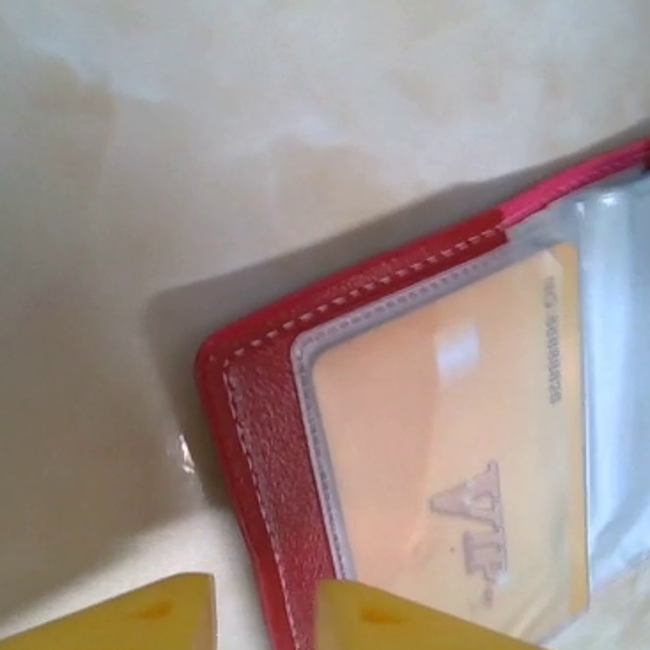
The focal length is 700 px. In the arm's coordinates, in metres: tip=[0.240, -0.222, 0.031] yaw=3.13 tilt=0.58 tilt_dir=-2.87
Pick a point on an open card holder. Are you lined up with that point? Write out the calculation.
Open card holder: at (264, 440)
Spot straight below the gripper: (202, 545)
Offset right in the picture: about 0.006 m
Offset up in the picture: about 0.020 m
Picture right, in the arm's axes = (cos(yaw), sin(yaw)) = (cos(3.13), sin(3.13)) = (-1.000, 0.012)
Picture up, in the arm's axes = (-sin(yaw), cos(yaw)) = (-0.012, -1.000)
Move = offset right * picture right + offset up * picture up = 0.006 * (-1.000, 0.012) + 0.020 * (-0.012, -1.000) = (-0.006, -0.020) m
Target = tip + move = (0.240, -0.222) + (-0.006, -0.020) = (0.234, -0.242) m
Length of the move = sqrt((-0.006)^2 + (-0.020)^2) = 0.021 m
Lined up (within 0.02 m)? 0.021 >= 0.02, so no
